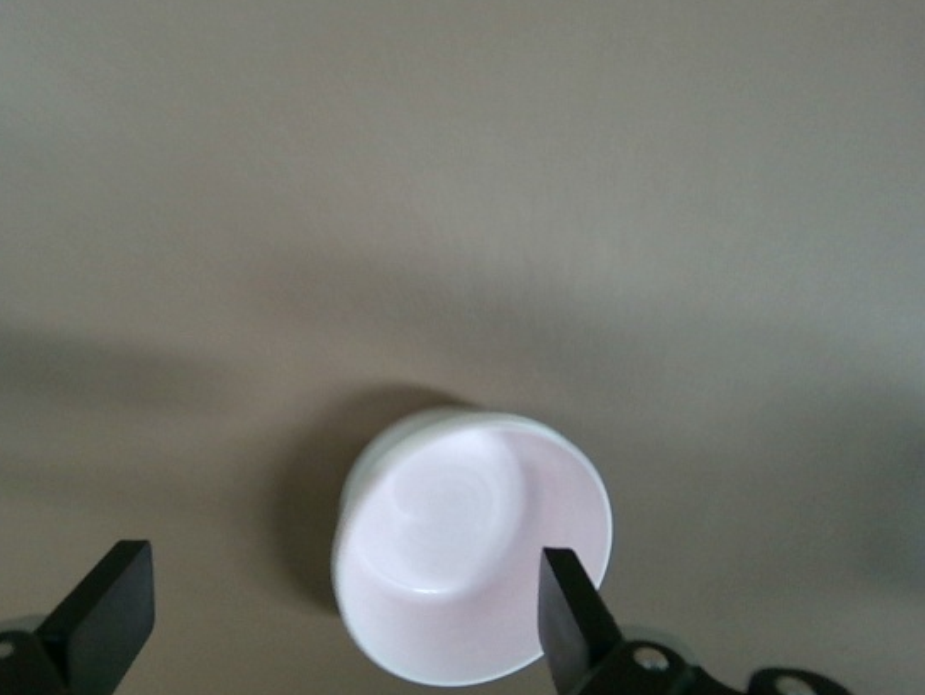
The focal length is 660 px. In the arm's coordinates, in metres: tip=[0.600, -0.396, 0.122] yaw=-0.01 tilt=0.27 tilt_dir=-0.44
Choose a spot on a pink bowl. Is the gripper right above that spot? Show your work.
Pink bowl: pixel (473, 551)
Where the gripper would land: (294, 431)
Error right in the picture ≈ 0.074 m
Error up in the picture ≈ -0.058 m
Picture right, in the arm's axes = (cos(yaw), sin(yaw)) = (cos(-0.01), sin(-0.01)) = (1.000, -0.010)
Picture up, in the arm's axes = (-sin(yaw), cos(yaw)) = (0.010, 1.000)
Move = error right * picture right + error up * picture up = 0.074 * (1.000, -0.010) + (-0.058) * (0.010, 1.000) = (0.073, -0.059) m
New position = tip + move = (0.600, -0.396) + (0.073, -0.059) = (0.673, -0.455) m
Distance to move = sqrt(0.073^2 + (-0.059)^2) = 0.094 m
Lined up (within 0.02 m)? 0.094 >= 0.02, so no
